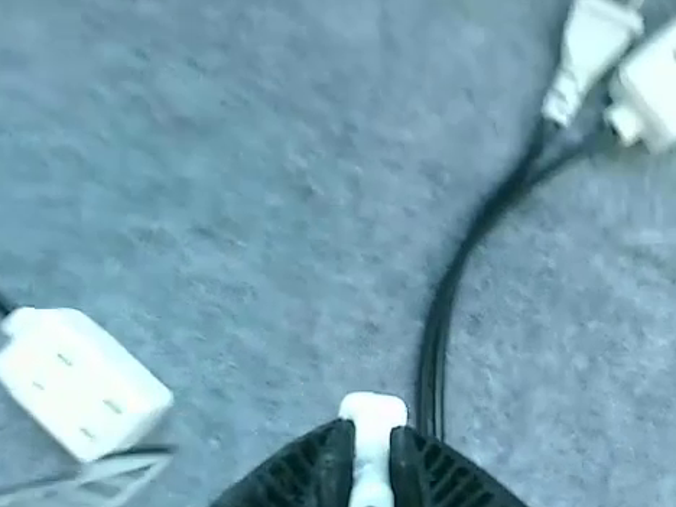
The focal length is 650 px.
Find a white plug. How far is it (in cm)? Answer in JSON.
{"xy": [65, 370], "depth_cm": 20.4}
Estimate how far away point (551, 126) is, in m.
0.21
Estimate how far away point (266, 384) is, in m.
0.22
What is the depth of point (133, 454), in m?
0.22
